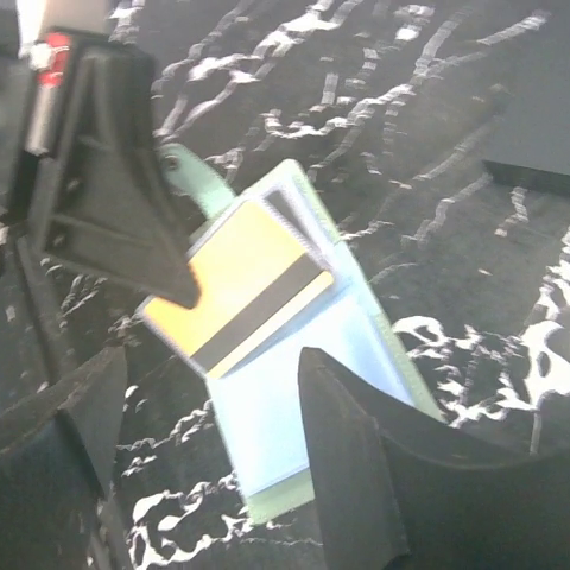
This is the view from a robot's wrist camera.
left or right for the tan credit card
Easy: right.
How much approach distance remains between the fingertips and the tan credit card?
Around 82mm to go.
